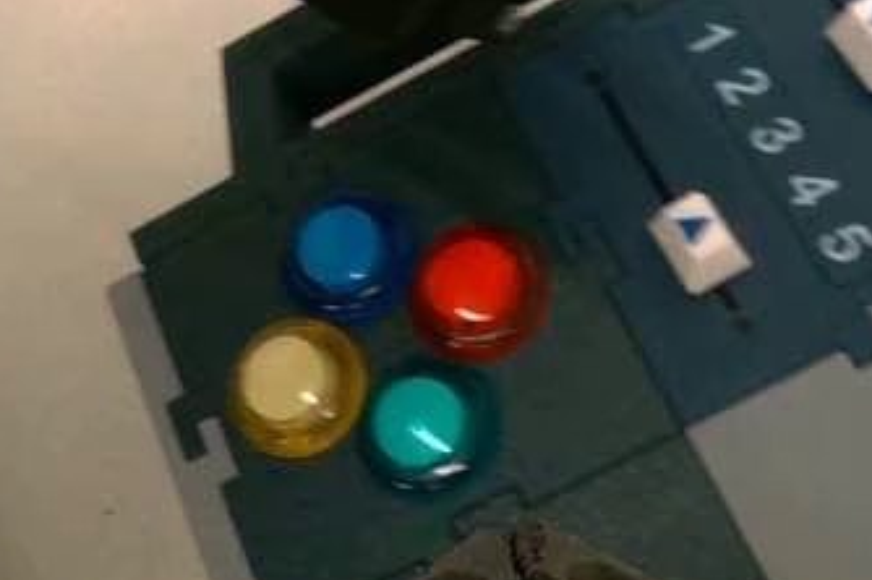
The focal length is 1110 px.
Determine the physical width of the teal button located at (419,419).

I'd say 2.2 cm.

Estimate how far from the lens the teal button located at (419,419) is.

Looks like 24.3 cm.

